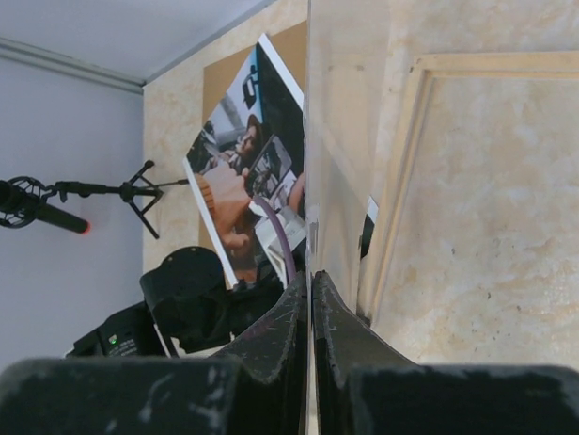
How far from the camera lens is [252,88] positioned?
26.22 inches

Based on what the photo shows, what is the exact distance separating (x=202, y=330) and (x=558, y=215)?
0.343 m

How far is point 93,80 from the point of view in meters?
0.953

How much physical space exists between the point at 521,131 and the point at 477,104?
5.4cm

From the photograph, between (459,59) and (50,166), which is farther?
(50,166)

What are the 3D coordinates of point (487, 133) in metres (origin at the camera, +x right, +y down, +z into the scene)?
(0.200, -0.085, 0.394)

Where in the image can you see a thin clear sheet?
(343, 134)

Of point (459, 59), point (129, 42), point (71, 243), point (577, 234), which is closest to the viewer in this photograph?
point (577, 234)

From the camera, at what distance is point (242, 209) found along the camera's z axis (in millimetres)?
671

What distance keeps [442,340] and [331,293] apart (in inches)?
14.05

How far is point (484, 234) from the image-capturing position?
1.286 ft

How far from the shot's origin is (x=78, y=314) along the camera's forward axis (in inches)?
35.19

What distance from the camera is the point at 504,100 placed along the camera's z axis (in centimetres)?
38.4

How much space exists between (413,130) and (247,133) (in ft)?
0.989

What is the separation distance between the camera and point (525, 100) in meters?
0.369

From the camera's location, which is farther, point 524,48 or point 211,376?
point 524,48

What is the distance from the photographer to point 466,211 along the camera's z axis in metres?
0.407

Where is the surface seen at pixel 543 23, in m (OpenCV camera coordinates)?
(0.238, -0.182, 0.360)
